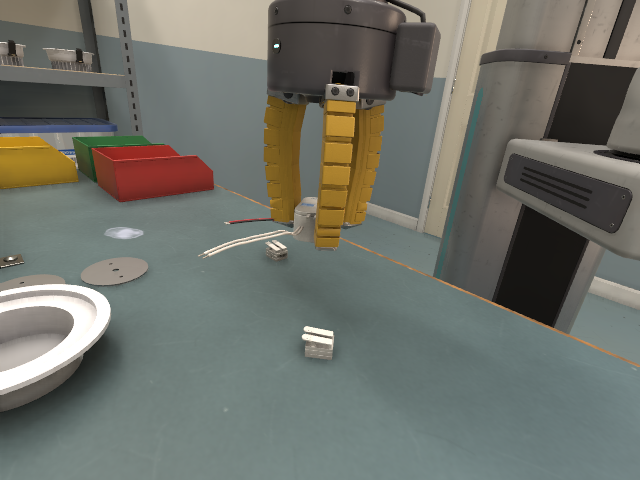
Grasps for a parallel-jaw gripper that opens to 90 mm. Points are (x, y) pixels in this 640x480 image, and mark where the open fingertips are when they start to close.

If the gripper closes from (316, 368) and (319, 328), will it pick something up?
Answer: Yes

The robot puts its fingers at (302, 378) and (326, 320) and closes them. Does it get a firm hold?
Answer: Yes

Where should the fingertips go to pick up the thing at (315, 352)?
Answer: [[315, 321], [323, 380]]

